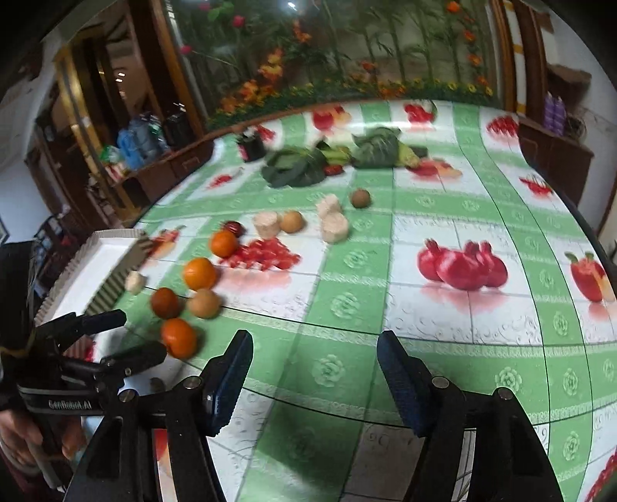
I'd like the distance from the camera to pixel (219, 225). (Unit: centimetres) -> approximately 30.5 centimetres
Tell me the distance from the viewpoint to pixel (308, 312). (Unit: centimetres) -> approximately 18.1 centimetres
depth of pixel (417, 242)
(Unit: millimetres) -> approximately 206 millimetres
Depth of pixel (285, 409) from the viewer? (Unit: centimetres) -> approximately 13.3 centimetres
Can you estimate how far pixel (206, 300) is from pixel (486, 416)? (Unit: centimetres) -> approximately 19.8 centimetres
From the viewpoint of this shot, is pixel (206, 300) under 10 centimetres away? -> no
